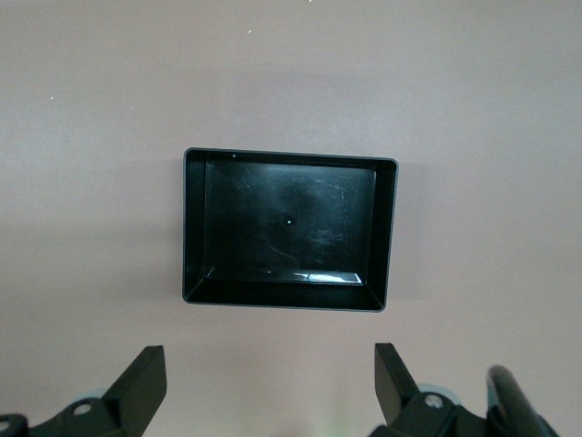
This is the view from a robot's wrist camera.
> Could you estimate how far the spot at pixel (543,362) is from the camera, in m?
Depth: 0.675 metres.
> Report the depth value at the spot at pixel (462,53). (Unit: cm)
Somewhere near 60.2 centimetres.
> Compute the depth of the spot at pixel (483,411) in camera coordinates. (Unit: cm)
68.9 centimetres from the camera.
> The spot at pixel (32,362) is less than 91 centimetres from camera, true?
yes
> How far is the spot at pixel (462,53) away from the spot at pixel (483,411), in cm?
It comes to 67.3 centimetres.
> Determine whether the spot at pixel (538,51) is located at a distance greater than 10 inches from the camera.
yes
